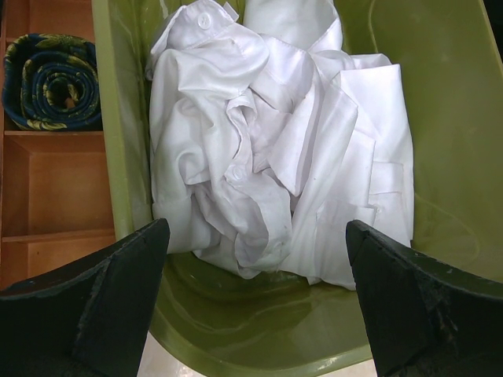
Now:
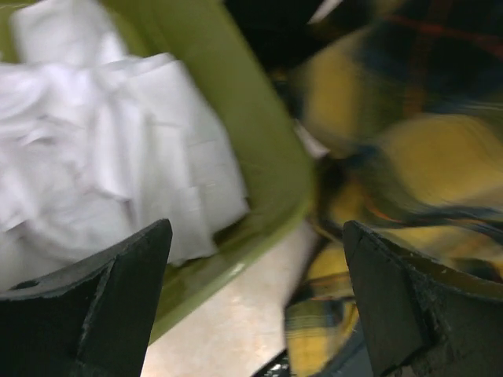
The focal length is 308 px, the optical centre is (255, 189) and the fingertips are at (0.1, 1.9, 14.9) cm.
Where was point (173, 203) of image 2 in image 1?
[336, 215]
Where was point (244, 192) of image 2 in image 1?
[411, 232]
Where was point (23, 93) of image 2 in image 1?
[249, 58]
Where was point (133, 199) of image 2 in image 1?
[303, 197]
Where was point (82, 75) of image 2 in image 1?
[299, 55]
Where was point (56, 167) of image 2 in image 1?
[244, 139]
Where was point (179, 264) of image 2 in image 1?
[312, 282]
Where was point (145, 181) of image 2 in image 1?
[323, 183]
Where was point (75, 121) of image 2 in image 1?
[274, 99]
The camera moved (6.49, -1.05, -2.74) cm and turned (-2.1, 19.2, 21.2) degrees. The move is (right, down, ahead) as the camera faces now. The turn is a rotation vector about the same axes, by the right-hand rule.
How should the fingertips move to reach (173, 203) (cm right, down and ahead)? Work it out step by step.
Same point in image 1: (336, 215)
Lens distortion: small
Without the rotation = (336, 215) rotated by (2.1, -19.2, -21.2) degrees = (235, 192)
Shift in x = 235 - 173 = 62 px
Pixels from centre = 235 - 255 = -20 px
Depth = (focal length * move right - pixels from centre * move ahead) / shift = (308 * 6.49 - (-20) * (-2.74)) / 62 = (1998.92 - 54.8) / 62 = 1944.12 / 62 = 31.4 cm
Right of the camera = (x - centre x) * depth / focal length = (173 - 255) * 31.4 / 308 = -8.4 cm
Down from the camera = (y - centre y) * depth / focal length = (203 - 189) * 31.4 / 308 = 1.4 cm
Offset = (right, down, depth) - fingertips = (-8.4, 1.4, 31.4) - (0.1, 1.9, 14.9) = (-8.5, -0.5, 16.5) cm
Between the fingers? no
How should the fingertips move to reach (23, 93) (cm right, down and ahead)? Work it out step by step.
Same point in image 1: (249, 58)
Lens distortion: small
Without the rotation = (249, 58) rotated by (2.1, -19.2, -21.2) degrees = (86, 64)
Shift in x = 86 - 23 = 63 px
Pixels from centre = 86 - 255 = -169 px
Depth = (focal length * move right - pixels from centre * move ahead) / shift = (308 * 6.49 - (-169) * (-2.74)) / 63 = (1998.92 - 463.06) / 63 = 1535.86 / 63 = 24.4 cm
Right of the camera ~ -18.6 cm
Down from the camera ~ -7.7 cm
Offset = (right, down, depth) - fingertips = (-18.6, -7.7, 24.4) - (0.1, 1.9, 14.9) = (-18.7, -9.6, 9.5) cm
Between the fingers? no
